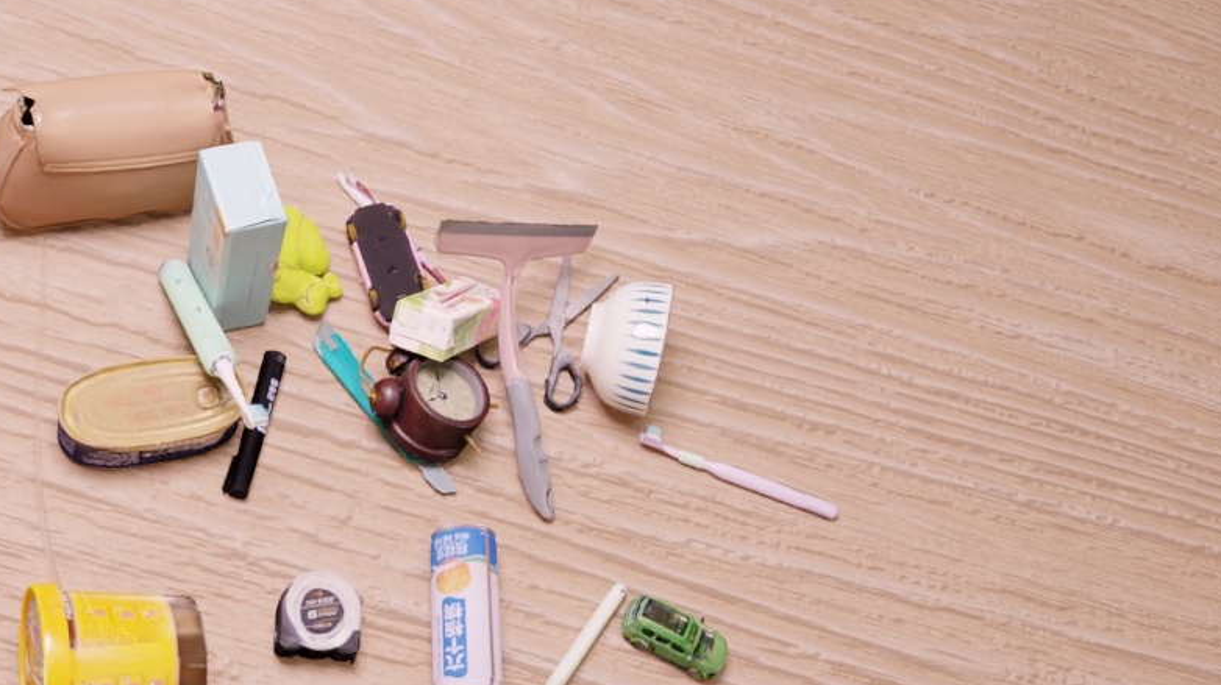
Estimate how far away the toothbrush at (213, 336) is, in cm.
112.6
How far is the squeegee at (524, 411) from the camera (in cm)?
119.8
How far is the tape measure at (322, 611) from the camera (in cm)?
109.6
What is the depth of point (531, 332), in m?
1.27
